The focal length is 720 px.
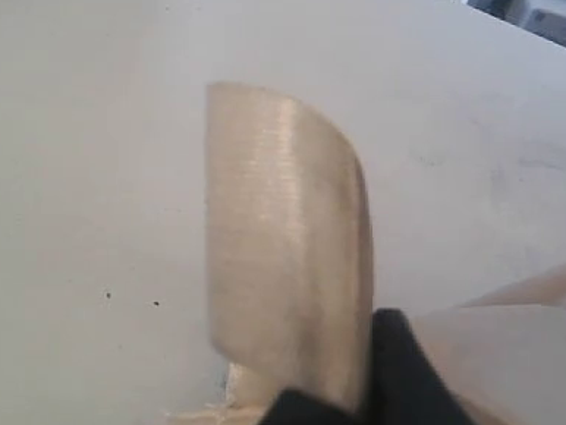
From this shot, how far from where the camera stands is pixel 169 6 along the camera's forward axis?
56.0 cm

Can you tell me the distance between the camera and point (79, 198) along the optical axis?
1.384 ft

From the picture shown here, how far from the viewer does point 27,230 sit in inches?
15.84

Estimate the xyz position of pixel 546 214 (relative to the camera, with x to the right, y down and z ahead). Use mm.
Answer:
(177, 2, 473)

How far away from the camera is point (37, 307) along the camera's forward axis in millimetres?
374

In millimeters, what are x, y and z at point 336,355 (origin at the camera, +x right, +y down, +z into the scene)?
(7, 19, 99)

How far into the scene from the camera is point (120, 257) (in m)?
0.40

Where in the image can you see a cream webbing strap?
(288, 232)

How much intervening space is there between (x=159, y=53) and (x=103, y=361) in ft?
0.80

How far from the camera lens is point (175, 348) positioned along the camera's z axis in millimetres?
369

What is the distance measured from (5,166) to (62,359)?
0.13 metres

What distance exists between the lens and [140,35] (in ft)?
1.74

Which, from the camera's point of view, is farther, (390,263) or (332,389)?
(390,263)

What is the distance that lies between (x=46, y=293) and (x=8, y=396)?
2.15 inches

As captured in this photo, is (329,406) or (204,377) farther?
(204,377)

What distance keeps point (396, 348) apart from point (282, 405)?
0.067 feet

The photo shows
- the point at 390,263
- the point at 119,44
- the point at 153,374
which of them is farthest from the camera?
the point at 119,44

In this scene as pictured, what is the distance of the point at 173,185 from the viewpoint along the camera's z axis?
43.9 centimetres
